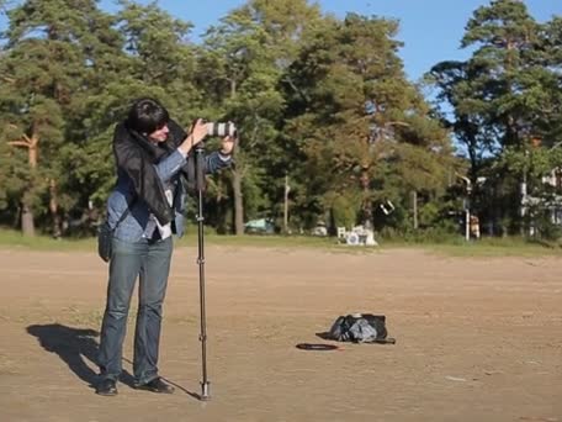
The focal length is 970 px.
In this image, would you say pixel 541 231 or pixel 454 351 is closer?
pixel 454 351

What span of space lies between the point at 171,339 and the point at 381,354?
2176 millimetres

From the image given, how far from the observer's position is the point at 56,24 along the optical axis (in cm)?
5100

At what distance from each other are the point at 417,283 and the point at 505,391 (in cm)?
1304

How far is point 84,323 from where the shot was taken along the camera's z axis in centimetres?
1068

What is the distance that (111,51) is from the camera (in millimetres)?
52641

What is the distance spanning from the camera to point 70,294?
50.2ft

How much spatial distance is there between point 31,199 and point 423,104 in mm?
20793

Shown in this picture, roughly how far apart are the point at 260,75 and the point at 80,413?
152 ft

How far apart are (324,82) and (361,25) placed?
3.28m

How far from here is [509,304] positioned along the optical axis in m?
14.3

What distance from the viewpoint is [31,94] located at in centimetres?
5060

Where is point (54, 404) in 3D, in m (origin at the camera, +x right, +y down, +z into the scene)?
(-1.37, 1.17, 5.90)

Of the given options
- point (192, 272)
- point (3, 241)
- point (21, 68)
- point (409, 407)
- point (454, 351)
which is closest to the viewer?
point (409, 407)

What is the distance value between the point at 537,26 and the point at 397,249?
19.8 metres

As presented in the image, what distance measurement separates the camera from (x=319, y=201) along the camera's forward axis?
50178 millimetres

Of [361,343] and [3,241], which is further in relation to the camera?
[3,241]

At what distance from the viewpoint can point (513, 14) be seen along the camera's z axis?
53062mm

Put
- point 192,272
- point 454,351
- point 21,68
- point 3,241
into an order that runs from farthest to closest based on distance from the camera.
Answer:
point 21,68, point 3,241, point 192,272, point 454,351

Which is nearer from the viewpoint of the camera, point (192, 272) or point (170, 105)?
point (192, 272)

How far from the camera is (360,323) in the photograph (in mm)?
9129

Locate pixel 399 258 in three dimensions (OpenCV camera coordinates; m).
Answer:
(4.00, 1.59, 32.73)

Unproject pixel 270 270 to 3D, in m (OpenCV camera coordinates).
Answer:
(-0.26, 1.50, 24.45)
